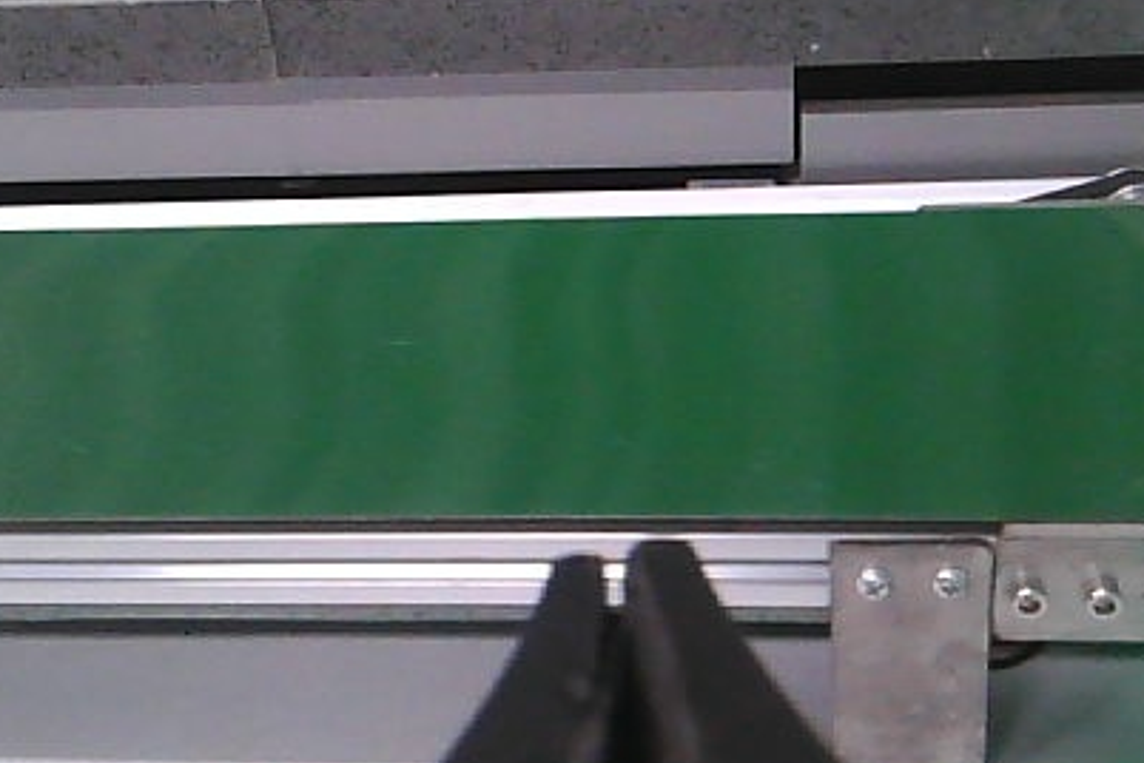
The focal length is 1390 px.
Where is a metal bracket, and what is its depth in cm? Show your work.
Location: (912, 602)
Endpoints: (835, 661), (986, 661)
Size in the image = 986 - 835 = 151 px
Actual size ~ 3.3 cm
Distance = focal length * actual size / size in the image = 1390 * 3.3 / 151 = 30.4 cm
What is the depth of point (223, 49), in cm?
59.8
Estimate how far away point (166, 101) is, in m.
0.618
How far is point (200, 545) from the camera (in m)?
0.319
